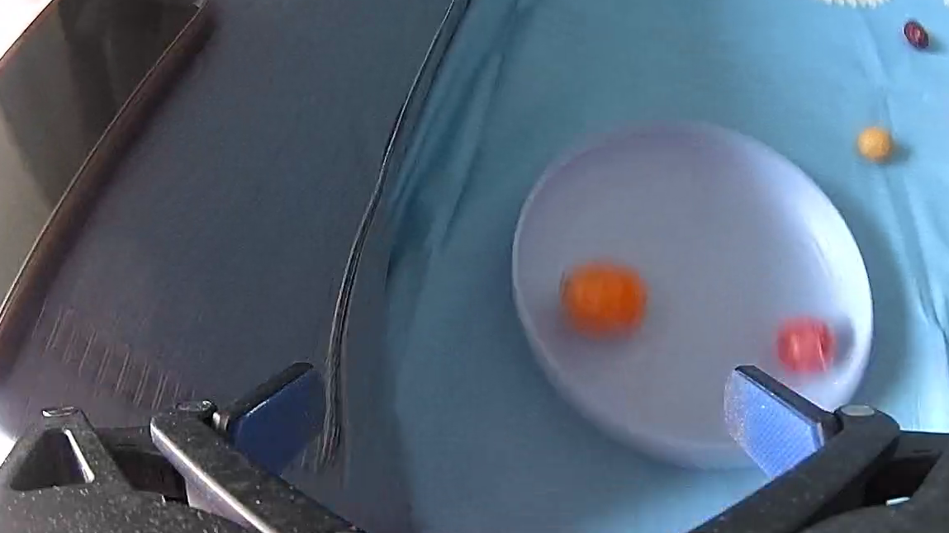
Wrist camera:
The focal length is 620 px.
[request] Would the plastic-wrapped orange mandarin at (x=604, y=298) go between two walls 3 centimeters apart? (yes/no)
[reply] No.
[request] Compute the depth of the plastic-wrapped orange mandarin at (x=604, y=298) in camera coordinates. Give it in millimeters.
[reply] Roughly 290 millimeters.
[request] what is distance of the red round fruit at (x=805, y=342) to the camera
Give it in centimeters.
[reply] 28.5 centimeters, roughly.
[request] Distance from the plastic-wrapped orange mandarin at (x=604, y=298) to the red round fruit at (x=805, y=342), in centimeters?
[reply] The distance is about 10.7 centimeters.
